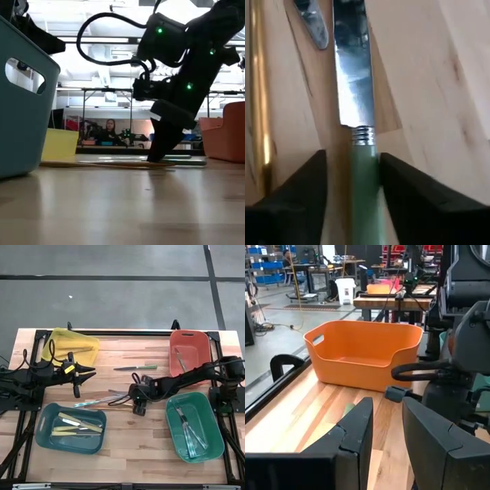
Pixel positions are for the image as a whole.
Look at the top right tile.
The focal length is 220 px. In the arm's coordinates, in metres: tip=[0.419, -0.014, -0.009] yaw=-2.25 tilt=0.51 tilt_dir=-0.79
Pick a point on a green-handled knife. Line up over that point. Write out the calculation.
Green-handled knife: pixel (354, 115)
Going straight down, the gripper lands at: (359, 159)
Gap right in the picture ≈ -0.004 m
Gap up in the picture ≈ 0.020 m
Picture right, in the arm's axes = (cos(yaw), sin(yaw)) = (cos(-2.25), sin(-2.25)) = (-0.628, -0.778)
Picture up, in the arm's axes = (-sin(yaw), cos(yaw)) = (0.778, -0.628)
Move = gap right × picture right + gap up × picture up = -0.004 × (-0.628, -0.778) + 0.020 × (0.778, -0.628) = (0.018, -0.009) m
New position = tip + move = (0.419, -0.014) + (0.018, -0.009) = (0.437, -0.023) m
Length of the move = √(0.018² + (-0.009)²) = 0.02012 m
Lined up before the move (within 0.02 m)? 0.02012 ≥ 0.02, so no
